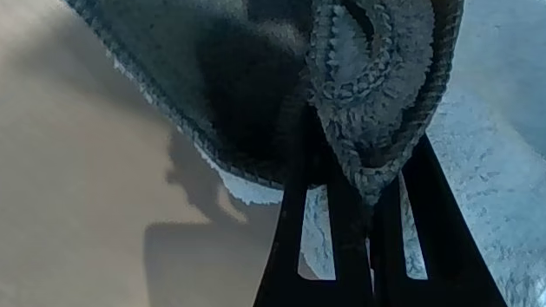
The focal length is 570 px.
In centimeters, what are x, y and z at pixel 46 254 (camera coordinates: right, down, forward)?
(-7.7, 3.4, 19.9)

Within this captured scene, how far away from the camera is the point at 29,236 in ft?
0.65

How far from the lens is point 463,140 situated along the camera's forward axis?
15.5 centimetres

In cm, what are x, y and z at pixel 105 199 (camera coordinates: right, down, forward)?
(-5.5, 1.5, 19.2)

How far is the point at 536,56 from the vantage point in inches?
6.36

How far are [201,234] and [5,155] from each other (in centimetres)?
6.8

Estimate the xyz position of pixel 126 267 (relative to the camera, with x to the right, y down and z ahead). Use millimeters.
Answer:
(-50, 39, 199)

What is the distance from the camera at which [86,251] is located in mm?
198

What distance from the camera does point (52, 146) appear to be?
18.7 centimetres

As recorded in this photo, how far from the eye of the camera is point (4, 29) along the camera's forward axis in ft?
0.58

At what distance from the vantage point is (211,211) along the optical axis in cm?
19.2

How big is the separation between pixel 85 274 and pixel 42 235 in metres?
0.02

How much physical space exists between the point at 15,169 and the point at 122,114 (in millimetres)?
41

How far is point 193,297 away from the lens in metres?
0.20

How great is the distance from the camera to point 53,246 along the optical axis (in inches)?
7.79

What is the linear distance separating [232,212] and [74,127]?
5.8cm

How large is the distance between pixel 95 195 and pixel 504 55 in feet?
0.45

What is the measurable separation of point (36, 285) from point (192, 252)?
5.6cm
